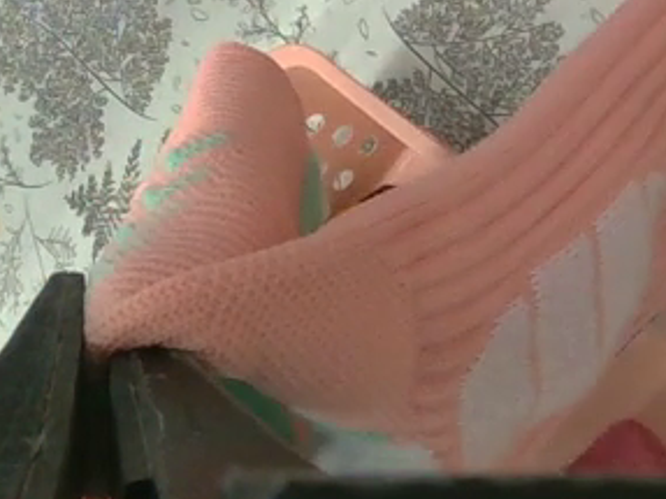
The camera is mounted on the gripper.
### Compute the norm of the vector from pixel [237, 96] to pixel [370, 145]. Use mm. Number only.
168

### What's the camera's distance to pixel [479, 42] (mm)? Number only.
369

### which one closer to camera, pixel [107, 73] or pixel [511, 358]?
pixel [511, 358]

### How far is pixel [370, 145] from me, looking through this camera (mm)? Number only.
327

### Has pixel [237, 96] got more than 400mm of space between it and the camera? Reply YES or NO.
NO

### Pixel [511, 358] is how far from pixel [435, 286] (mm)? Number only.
29

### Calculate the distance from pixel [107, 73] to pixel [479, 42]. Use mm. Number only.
190

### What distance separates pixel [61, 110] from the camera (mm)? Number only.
488

